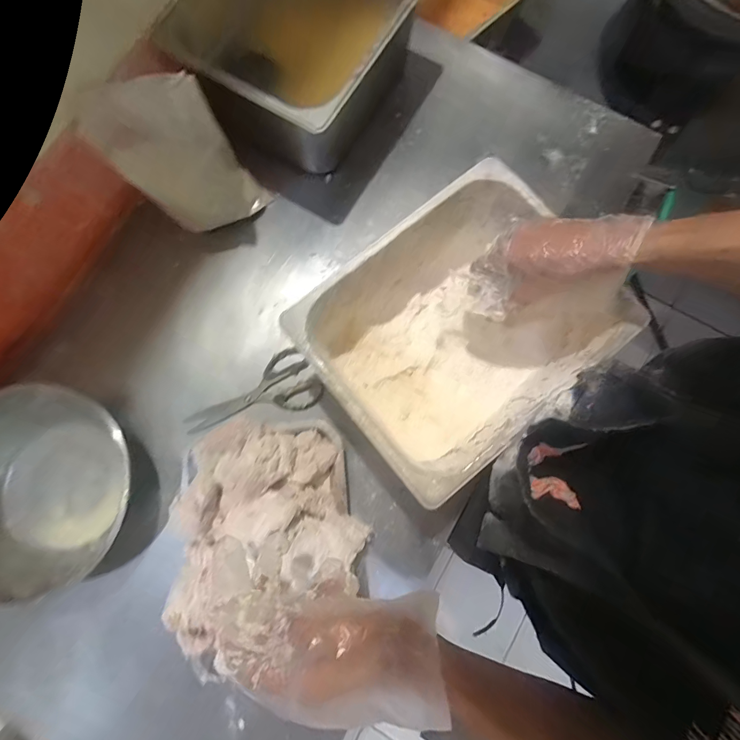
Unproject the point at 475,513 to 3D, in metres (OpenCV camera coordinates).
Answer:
(0.138, 0.188, 0.489)

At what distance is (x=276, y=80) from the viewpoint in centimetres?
64.6

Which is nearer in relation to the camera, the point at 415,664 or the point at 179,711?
the point at 415,664

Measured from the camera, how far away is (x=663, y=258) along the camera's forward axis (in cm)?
32.6

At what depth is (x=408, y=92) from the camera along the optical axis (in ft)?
2.07

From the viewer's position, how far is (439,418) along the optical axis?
514 mm

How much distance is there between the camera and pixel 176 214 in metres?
0.54

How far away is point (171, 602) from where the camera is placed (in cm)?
44.7

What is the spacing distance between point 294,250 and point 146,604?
0.57 meters

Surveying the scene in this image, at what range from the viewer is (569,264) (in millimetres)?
366

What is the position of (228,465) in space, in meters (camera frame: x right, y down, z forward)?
(-0.174, 0.118, 0.459)

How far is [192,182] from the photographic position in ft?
1.61

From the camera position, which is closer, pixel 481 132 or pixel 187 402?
pixel 187 402

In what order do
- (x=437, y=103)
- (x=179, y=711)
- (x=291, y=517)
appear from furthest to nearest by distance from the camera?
1. (x=437, y=103)
2. (x=179, y=711)
3. (x=291, y=517)

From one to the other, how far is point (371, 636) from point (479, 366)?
1.209ft

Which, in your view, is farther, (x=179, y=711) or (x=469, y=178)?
(x=179, y=711)

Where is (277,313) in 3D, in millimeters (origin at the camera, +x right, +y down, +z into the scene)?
(-140, -86, 563)

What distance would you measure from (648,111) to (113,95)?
3.668 feet

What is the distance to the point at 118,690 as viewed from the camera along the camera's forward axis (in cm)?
48.2

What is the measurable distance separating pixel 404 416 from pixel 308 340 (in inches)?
7.50

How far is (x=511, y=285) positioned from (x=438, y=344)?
15.1cm

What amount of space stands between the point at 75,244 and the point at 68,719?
603 mm

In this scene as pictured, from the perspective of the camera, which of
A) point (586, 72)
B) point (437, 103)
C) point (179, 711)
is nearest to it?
point (179, 711)
